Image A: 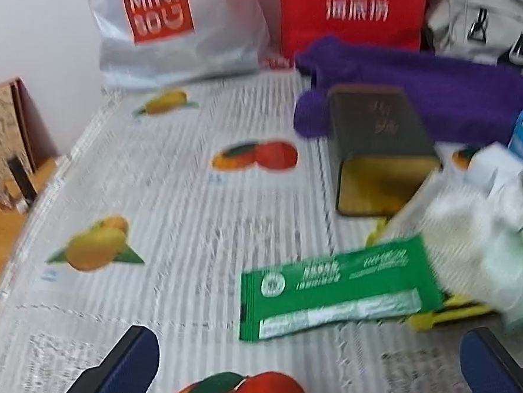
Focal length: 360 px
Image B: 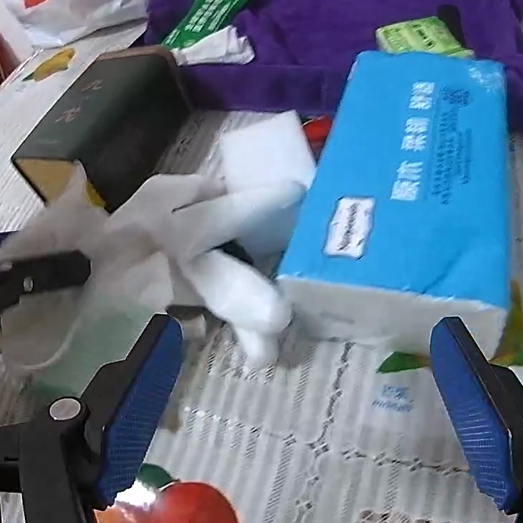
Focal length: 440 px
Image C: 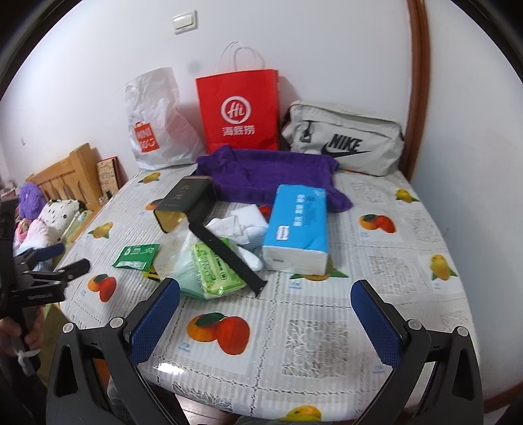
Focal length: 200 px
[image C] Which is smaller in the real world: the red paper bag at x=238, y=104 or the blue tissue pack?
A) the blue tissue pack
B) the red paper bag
A
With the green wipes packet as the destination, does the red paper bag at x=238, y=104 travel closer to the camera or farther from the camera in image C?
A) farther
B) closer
B
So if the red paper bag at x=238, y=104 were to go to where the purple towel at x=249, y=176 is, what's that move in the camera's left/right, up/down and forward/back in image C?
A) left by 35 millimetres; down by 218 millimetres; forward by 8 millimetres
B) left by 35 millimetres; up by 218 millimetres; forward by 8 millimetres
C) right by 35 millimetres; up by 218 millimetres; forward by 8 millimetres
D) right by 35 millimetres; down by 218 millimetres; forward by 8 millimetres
D
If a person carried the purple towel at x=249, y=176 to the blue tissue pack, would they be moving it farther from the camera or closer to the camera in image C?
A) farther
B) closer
B
